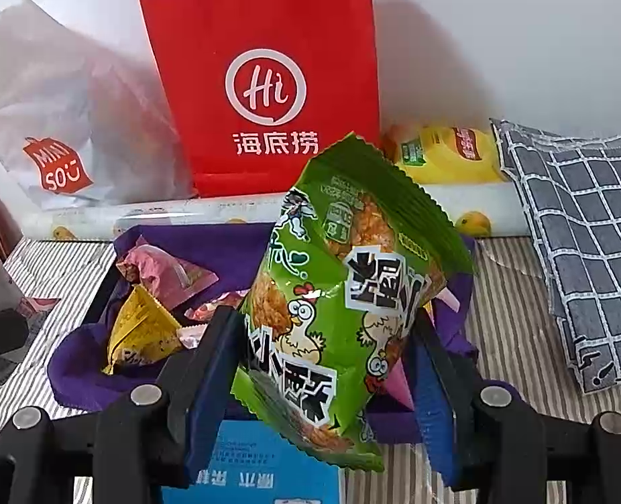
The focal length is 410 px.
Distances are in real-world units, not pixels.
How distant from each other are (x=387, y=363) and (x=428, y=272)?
0.03 metres

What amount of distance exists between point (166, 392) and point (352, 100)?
35.8 centimetres

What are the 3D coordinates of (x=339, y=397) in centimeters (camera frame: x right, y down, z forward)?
(0.6, 3.3, 9.0)

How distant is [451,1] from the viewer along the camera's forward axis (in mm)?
409

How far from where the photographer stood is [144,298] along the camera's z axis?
0.35 m

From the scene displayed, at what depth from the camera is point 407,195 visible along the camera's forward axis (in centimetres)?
10.3

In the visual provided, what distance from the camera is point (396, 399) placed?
0.27 metres

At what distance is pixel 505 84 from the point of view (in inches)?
18.63

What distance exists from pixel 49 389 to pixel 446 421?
1.324 ft

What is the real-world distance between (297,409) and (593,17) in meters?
0.58

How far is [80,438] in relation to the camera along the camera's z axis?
0.07 metres

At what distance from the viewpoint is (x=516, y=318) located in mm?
343

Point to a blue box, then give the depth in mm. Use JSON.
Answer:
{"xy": [259, 494], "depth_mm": 211}

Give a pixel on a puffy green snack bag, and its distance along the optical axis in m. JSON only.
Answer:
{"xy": [347, 300], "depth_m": 0.091}

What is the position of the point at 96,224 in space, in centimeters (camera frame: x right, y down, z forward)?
(-26.4, -2.9, 46.0)

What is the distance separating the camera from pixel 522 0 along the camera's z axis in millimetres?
391

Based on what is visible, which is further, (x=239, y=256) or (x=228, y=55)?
(x=239, y=256)

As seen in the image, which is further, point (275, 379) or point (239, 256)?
point (239, 256)

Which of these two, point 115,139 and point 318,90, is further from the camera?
point 115,139
